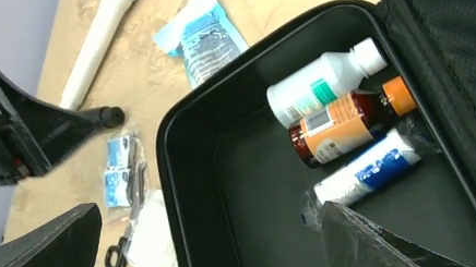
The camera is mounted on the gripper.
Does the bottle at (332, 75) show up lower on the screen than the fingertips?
No.
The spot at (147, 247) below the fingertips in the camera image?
Yes.
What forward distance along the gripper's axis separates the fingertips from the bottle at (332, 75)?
To be level with the bottle at (332, 75), the gripper must still advance 0.199 m.
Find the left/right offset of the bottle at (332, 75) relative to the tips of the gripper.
Lining my fingers up with the bottle at (332, 75) takes a sideways move of 0.101 m to the right.
